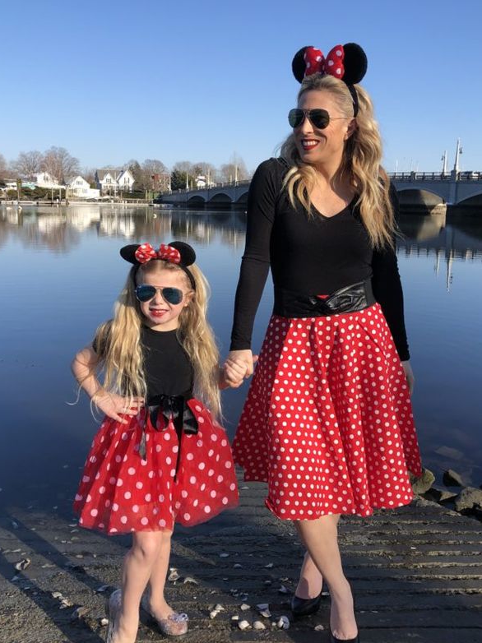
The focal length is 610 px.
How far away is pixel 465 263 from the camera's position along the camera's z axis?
2286cm

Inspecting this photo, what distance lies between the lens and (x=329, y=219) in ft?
7.97

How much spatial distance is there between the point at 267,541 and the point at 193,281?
1.73 meters

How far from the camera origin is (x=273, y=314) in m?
2.65

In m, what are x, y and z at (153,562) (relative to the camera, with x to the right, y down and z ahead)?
(-0.34, 0.94, 2.39)

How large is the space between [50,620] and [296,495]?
4.15ft

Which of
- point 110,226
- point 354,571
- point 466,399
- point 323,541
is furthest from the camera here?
point 110,226

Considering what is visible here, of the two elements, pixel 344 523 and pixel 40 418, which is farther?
pixel 40 418

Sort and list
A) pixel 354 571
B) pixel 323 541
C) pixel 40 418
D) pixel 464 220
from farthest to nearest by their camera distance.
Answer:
pixel 464 220 → pixel 40 418 → pixel 354 571 → pixel 323 541

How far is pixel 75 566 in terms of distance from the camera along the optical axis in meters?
3.18

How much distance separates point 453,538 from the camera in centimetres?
364

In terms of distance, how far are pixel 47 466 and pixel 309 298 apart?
414 centimetres

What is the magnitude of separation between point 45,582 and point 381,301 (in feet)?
6.89

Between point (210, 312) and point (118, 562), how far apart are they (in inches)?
367

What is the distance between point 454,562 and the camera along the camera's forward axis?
3.28m

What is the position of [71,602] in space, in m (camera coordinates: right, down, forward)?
(-0.77, 1.29, 2.80)

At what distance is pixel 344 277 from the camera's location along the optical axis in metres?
2.46

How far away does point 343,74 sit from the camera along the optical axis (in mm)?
2470

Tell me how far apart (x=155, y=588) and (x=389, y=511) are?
6.46ft

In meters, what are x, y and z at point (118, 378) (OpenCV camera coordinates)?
(-0.49, 0.23, 2.45)

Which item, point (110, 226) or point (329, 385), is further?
point (110, 226)

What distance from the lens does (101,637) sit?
2.55m
